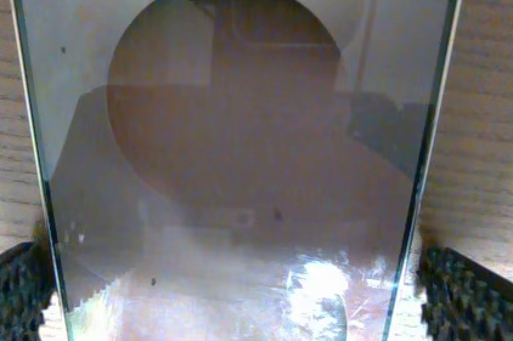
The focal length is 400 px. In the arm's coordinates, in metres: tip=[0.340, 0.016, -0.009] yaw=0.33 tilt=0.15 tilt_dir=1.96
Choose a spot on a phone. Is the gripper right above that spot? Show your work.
Phone: pixel (231, 129)
Where the gripper would land: (241, 269)
Gap right in the image ≈ -0.002 m
Gap up in the image ≈ 0.037 m
Image right, in the arm's axes = (cos(yaw), sin(yaw)) = (cos(0.33), sin(0.33)) = (0.946, 0.324)
Image up, in the arm's axes = (-sin(yaw), cos(yaw)) = (-0.324, 0.946)
Move = gap right * image right + gap up * image up = -0.002 * (0.946, 0.324) + 0.037 * (-0.324, 0.946) = (-0.014, 0.034) m
Goal = tip + move = (0.340, 0.016) + (-0.014, 0.034) = (0.326, 0.050) m
Distance to move = sqrt((-0.014)^2 + 0.034^2) = 0.037 m
Lined up (within 0.02 m)? 0.037 >= 0.02, so no
